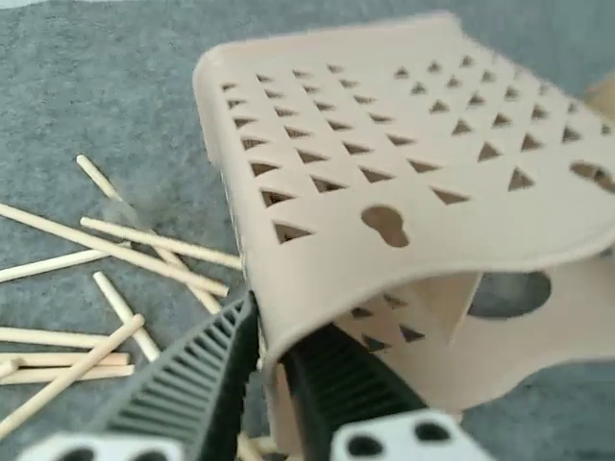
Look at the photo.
Input: What is the depth value of the spot at column 555, row 74 in inches? Answer in a sentence.
Output: The camera is 12.4 inches from the spot at column 555, row 74.
Input: what depth is the spot at column 228, row 221 at
Give it in inches. Answer in a sentence.
Output: I'd estimate 9.8 inches.
Input: distance between the spot at column 21, row 431 and the spot at column 555, row 74 in inches? Tell me briefly.
Output: Just about 15.2 inches.
Input: What's the z-distance of the spot at column 209, row 416 from the camera in inches? Answer in a sentence.
Output: That's 3.2 inches.
